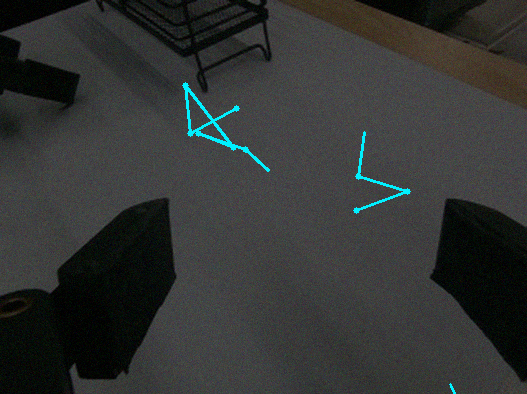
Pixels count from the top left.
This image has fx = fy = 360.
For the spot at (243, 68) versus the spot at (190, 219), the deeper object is the spot at (243, 68).
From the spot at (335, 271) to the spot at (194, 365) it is 77 mm.
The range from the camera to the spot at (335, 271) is 176 mm.
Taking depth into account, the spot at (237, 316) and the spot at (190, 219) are 63 mm apart.
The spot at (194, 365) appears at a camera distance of 155 mm.
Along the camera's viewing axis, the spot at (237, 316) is 167 mm out.
